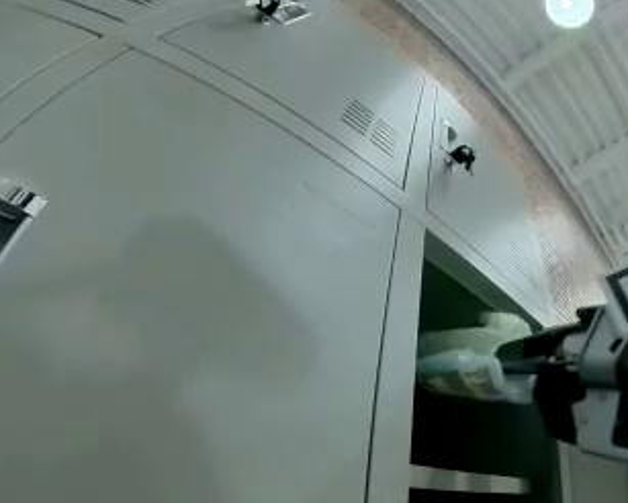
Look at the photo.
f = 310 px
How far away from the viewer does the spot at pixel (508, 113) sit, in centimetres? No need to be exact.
326 centimetres
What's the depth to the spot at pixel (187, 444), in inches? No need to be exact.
5 inches
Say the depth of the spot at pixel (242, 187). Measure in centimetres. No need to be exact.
21 centimetres
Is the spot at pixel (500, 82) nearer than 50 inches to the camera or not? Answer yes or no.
no
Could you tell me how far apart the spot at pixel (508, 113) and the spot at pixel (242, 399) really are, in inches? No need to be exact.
166 inches
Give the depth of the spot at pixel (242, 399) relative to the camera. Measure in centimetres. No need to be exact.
14 centimetres
